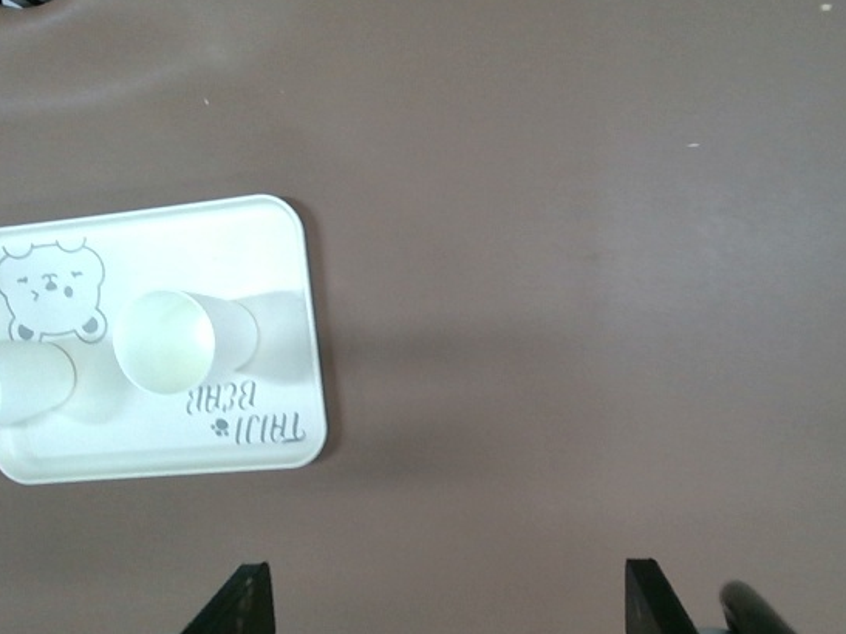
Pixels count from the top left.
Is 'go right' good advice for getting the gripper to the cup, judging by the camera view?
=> no
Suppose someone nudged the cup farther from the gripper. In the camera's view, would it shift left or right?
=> left
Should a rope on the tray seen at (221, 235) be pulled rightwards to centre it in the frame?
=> yes
